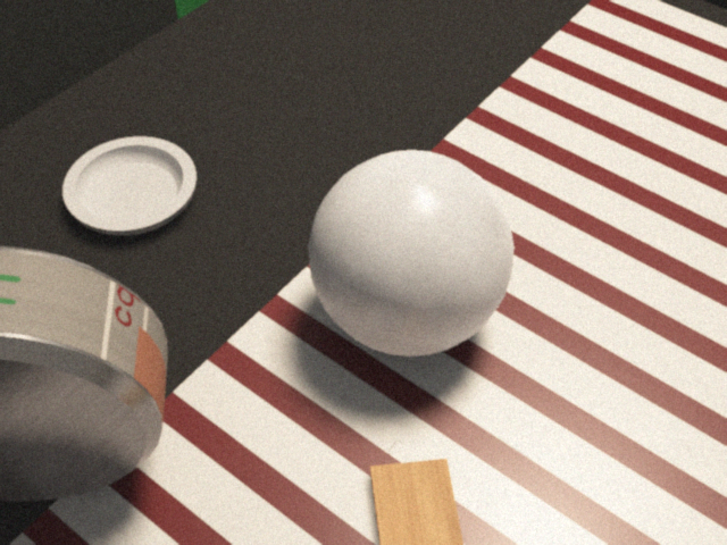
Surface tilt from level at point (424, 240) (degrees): 37
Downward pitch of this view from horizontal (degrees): 51
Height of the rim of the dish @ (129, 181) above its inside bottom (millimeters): 6
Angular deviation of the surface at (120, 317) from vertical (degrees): 32
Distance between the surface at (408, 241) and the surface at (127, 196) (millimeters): 142
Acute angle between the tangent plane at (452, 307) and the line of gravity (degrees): 15
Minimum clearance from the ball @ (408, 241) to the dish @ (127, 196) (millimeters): 66
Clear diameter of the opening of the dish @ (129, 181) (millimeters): 41
